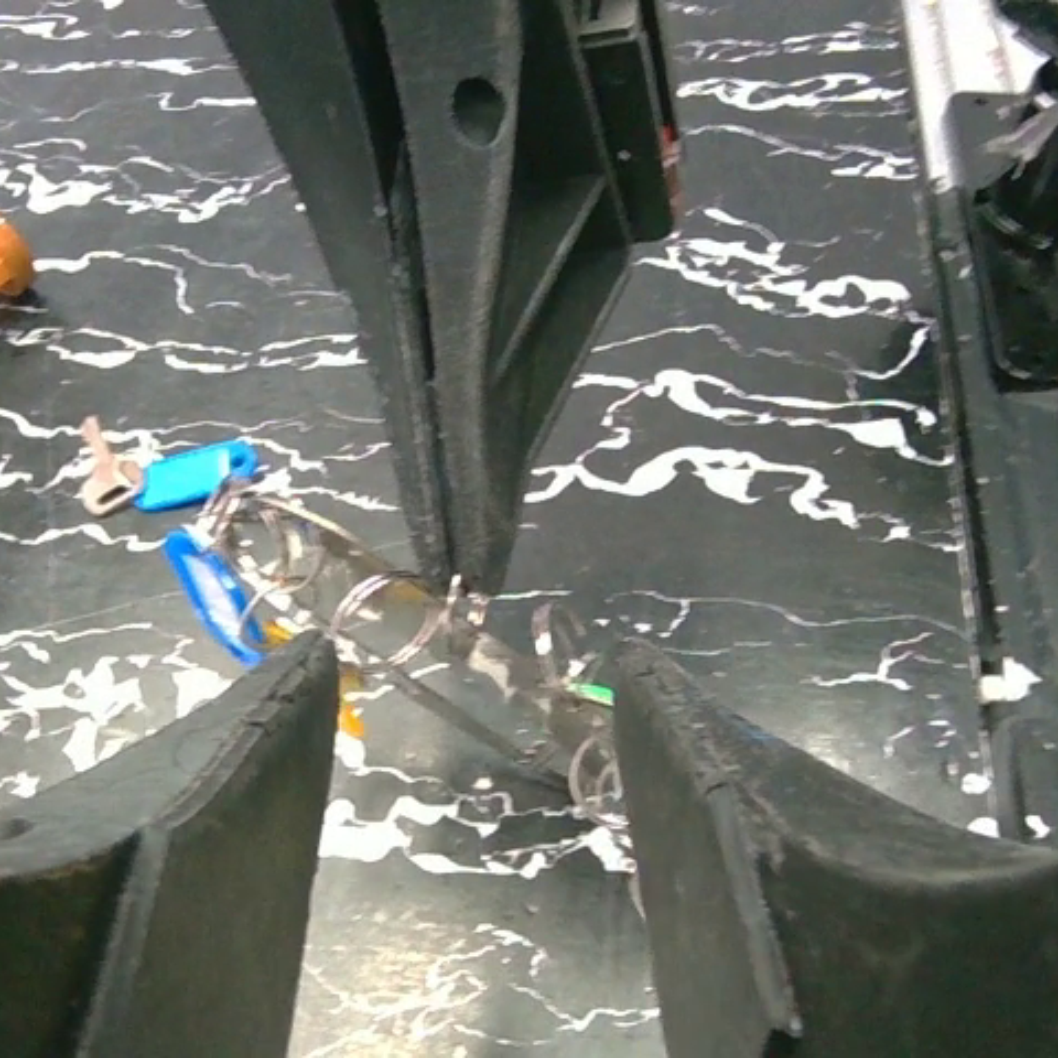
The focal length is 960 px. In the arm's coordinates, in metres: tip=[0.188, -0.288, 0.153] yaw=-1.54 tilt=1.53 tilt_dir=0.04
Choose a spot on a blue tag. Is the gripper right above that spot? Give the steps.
Blue tag: pixel (184, 479)
Where the gripper would land: (504, 911)
Offset right in the picture ≈ -0.118 m
Offset up in the picture ≈ 0.154 m
Picture right, in the arm's axes = (cos(yaw), sin(yaw)) = (cos(-1.54), sin(-1.54)) = (0.031, -1.000)
Picture up, in the arm's axes = (-sin(yaw), cos(yaw)) = (1.000, 0.031)
Move = offset right × picture right + offset up × picture up = -0.118 × (0.031, -1.000) + 0.154 × (1.000, 0.031) = (0.150, 0.123) m
Goal = tip + move = (0.188, -0.288) + (0.150, 0.123) = (0.338, -0.165) m
Length of the move = √(0.150² + 0.123²) = 0.194 m
Lined up (within 0.02 m)? 0.194 ≥ 0.02, so no
